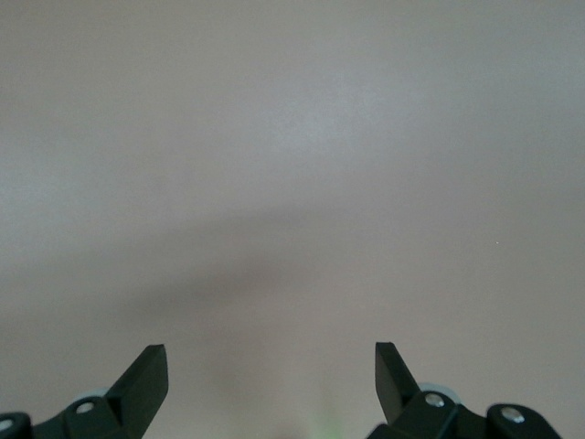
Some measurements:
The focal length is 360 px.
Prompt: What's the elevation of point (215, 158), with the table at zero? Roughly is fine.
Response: Its height is 0 centimetres.

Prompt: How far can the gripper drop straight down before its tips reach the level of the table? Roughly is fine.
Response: The tips are 47 centimetres up.

